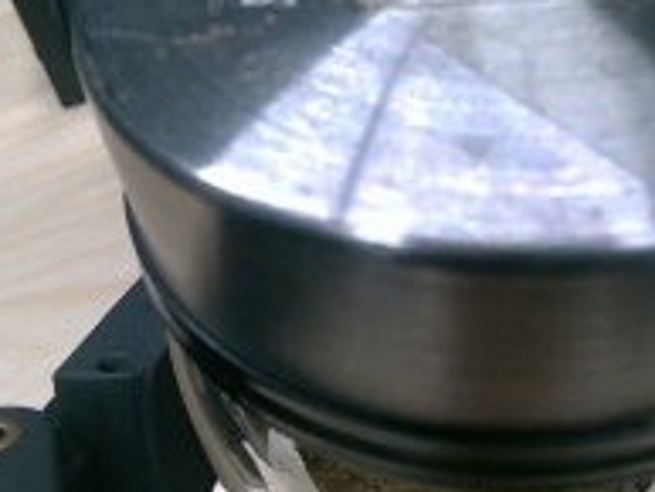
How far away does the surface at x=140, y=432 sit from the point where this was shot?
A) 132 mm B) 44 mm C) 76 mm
C)
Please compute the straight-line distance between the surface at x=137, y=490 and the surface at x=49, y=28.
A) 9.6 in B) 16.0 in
A)
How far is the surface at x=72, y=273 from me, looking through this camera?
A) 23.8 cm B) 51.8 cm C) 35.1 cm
A)
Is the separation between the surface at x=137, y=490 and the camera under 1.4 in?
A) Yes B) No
B)
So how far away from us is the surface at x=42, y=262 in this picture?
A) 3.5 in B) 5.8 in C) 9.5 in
C)
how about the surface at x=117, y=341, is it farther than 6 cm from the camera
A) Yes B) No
A)
